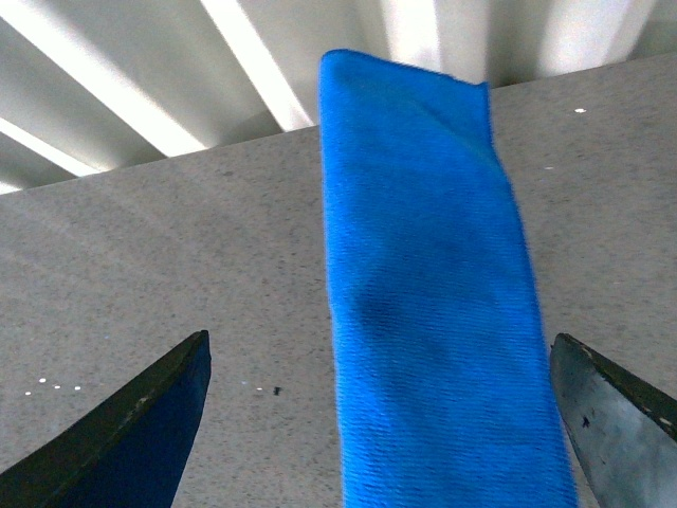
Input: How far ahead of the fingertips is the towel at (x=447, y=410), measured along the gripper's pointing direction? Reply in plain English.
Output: In the pointing direction, the distance still to close between the jaws and the towel at (x=447, y=410) is 6.1 centimeters.
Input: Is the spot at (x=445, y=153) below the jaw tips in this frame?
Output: No.
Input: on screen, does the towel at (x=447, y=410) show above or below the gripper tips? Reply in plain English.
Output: In the 2D image, the towel at (x=447, y=410) is below the gripper tips.
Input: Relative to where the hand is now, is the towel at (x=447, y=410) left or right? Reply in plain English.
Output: Compared with the jaws, the towel at (x=447, y=410) is off to the right.
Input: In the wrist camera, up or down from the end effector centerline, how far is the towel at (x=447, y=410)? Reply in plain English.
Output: To line the gripper up with the towel at (x=447, y=410) in its own frame, it must move 9.3 centimeters down.
